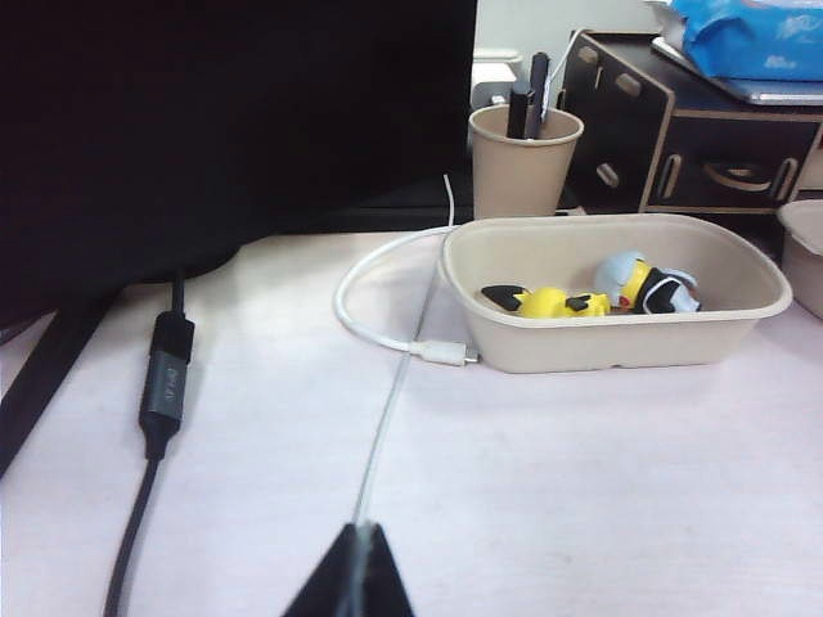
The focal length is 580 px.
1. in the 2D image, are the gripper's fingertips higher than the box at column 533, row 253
No
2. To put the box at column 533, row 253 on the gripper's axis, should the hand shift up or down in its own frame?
Down
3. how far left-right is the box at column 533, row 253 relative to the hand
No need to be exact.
Right by 8 centimetres
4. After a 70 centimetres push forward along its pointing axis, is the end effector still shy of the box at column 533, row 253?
No
